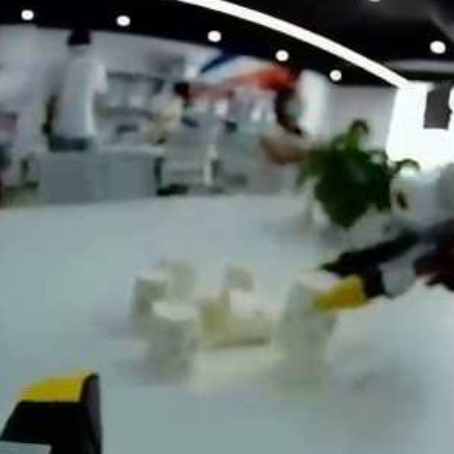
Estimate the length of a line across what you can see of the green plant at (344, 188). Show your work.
Physical span ≈ 22.2 cm
Edge pixels: (326, 216), (371, 150)
Span in pixels = sqrt((371 - 326)^2 + (216 - 150)^2) = 80 px
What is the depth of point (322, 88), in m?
6.242
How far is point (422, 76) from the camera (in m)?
4.918
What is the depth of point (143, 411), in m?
0.280
